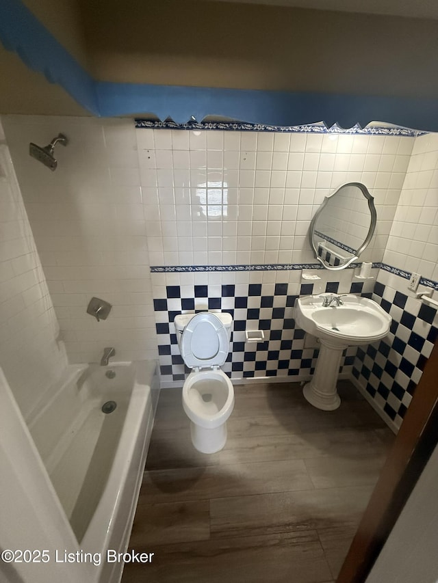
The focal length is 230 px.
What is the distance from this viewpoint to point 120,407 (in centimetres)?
160

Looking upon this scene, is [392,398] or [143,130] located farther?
[392,398]

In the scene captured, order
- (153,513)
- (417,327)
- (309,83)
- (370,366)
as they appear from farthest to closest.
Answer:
(370,366), (417,327), (153,513), (309,83)

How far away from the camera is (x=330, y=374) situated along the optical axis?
164 centimetres

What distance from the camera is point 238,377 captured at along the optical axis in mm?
1853

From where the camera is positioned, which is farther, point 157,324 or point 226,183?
point 157,324

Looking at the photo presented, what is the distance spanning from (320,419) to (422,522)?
1376mm

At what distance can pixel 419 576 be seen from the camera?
37cm

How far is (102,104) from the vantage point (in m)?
0.77

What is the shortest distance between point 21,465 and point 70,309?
4.43ft

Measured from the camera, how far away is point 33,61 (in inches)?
22.5

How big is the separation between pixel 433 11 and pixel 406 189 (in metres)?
0.96

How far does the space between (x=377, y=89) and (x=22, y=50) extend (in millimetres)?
1001

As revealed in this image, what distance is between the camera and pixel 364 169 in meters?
1.39

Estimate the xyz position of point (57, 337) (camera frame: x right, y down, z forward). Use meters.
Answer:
(-1.06, 0.30, 1.54)

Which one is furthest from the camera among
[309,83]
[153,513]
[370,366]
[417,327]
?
[370,366]

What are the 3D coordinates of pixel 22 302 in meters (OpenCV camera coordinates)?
(-1.05, 0.06, 1.24)

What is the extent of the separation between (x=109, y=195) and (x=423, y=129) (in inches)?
56.6

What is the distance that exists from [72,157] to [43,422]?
4.74 feet

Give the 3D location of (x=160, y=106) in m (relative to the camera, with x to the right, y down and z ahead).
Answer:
(-0.19, -0.61, 0.76)

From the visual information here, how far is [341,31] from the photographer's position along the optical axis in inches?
26.6

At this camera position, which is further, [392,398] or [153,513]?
[392,398]
